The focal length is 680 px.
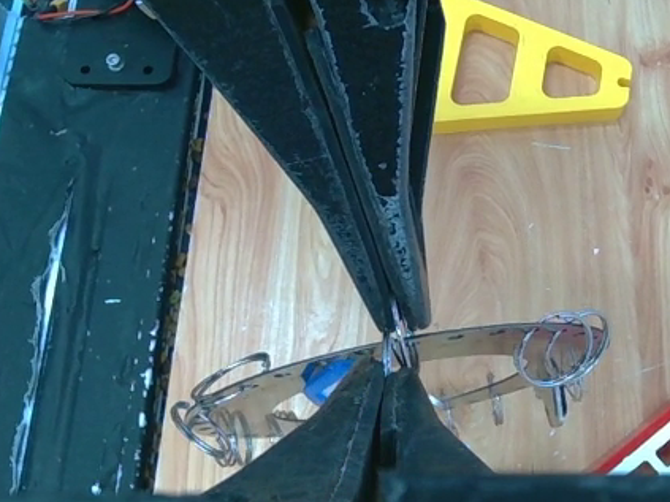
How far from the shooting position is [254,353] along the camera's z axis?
38.0 centimetres

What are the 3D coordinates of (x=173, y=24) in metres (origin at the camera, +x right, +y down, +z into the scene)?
(-0.024, -0.034, 0.109)

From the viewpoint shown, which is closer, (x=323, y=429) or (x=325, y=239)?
(x=323, y=429)

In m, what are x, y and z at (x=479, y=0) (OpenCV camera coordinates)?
(0.091, -0.156, 0.428)

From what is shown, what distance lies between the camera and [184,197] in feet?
1.391

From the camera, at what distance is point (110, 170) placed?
433 millimetres

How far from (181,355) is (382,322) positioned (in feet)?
0.849

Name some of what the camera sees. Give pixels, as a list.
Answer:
- blue key (327, 379)

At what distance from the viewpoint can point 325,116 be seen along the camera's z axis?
0.404 feet

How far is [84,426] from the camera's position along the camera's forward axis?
0.381 metres

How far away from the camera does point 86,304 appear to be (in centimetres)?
40.6

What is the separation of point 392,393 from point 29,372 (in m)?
0.329

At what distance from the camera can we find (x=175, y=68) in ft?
1.479

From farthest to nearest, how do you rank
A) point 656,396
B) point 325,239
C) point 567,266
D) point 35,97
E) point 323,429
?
point 35,97 → point 325,239 → point 567,266 → point 656,396 → point 323,429

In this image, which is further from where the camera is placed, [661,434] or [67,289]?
[67,289]

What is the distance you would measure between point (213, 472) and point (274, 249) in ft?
0.422

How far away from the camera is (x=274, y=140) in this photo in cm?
12.5

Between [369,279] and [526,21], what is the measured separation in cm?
32.9
